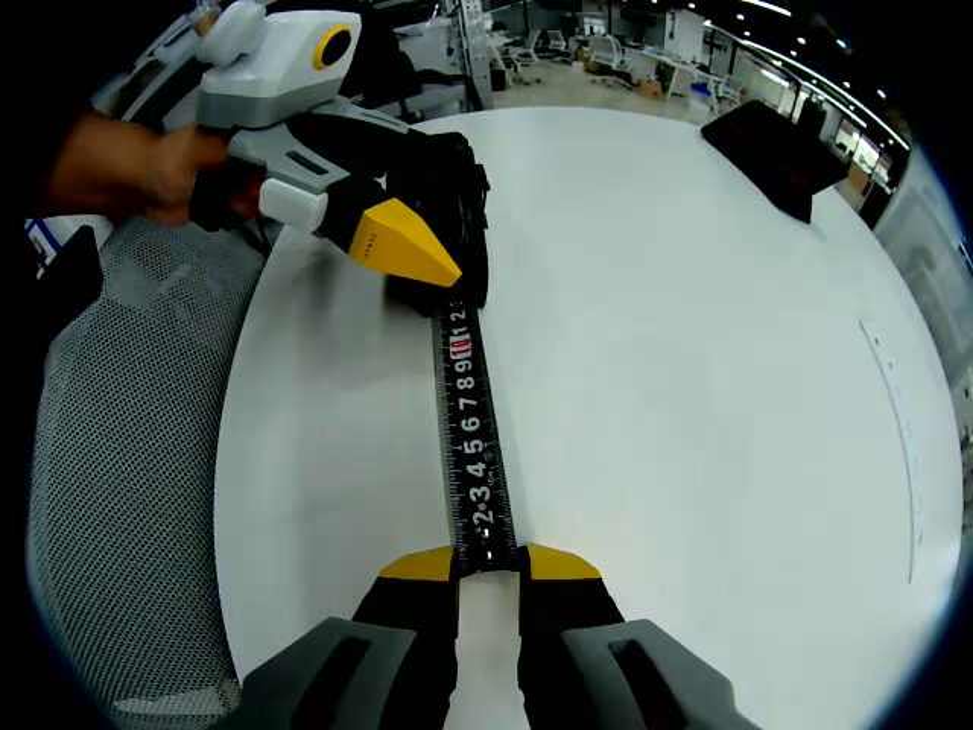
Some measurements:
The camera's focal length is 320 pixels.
the black tape measure span across (inches) ... 0.8
distance camera to the black tape measure (inches) ... 4.1
